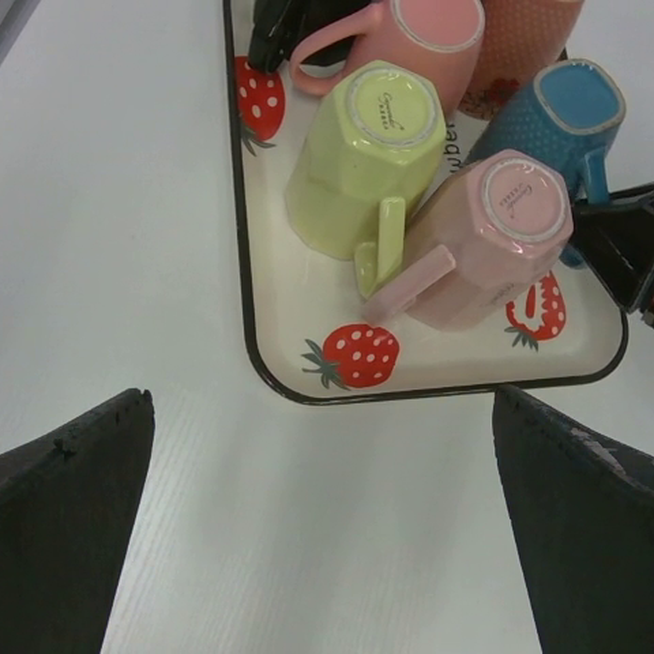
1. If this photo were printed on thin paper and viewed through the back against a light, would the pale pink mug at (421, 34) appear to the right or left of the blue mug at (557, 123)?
right
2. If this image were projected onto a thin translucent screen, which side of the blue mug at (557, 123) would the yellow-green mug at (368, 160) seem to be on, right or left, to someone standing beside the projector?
left
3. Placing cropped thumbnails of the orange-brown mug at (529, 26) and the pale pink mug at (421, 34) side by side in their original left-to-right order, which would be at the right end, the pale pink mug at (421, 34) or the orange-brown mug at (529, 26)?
the orange-brown mug
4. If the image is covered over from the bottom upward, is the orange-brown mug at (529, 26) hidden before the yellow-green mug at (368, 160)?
no
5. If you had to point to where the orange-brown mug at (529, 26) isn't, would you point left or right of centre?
left
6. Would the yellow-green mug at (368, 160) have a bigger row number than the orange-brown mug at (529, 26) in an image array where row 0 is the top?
yes
